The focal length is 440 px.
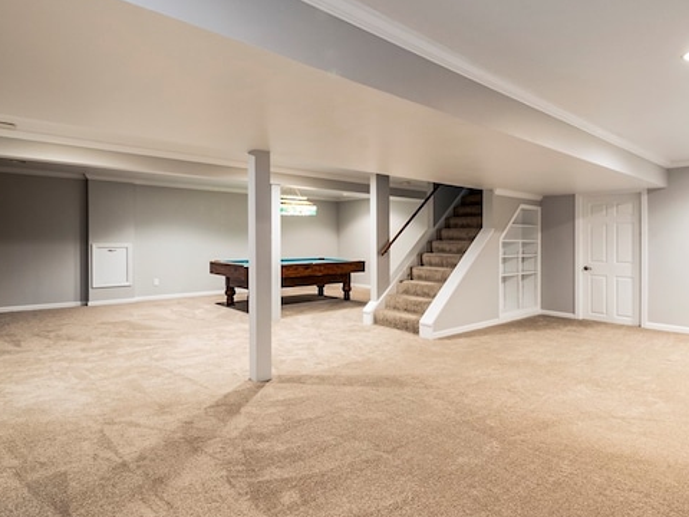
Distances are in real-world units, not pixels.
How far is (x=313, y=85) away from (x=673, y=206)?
226 inches

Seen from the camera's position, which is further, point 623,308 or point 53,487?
point 623,308

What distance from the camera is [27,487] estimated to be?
2.26 metres

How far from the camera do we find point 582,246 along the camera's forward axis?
6534mm

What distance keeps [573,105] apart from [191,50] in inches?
109

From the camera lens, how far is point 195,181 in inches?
334

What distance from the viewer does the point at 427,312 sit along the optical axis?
552 cm

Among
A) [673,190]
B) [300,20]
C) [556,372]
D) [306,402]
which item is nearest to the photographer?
[300,20]

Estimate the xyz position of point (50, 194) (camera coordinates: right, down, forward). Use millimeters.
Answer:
(-4943, -1091, 7651)

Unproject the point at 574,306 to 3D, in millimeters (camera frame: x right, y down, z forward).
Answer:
(3594, 744, 6587)

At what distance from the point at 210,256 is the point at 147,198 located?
1.68 meters

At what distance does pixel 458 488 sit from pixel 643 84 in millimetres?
2739

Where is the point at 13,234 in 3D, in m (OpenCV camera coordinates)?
(-5.33, -0.39, 7.37)

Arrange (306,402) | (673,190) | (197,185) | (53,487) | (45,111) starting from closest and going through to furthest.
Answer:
(53,487), (45,111), (306,402), (673,190), (197,185)

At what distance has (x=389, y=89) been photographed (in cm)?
212

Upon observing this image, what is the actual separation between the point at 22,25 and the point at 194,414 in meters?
2.45

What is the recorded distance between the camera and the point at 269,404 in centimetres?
330

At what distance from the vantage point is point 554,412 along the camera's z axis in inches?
119

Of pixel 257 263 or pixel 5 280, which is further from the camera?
pixel 5 280

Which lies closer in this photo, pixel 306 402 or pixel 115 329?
pixel 306 402

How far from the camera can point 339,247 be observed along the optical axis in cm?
1155

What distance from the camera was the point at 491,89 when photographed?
272cm

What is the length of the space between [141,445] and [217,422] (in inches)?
18.4
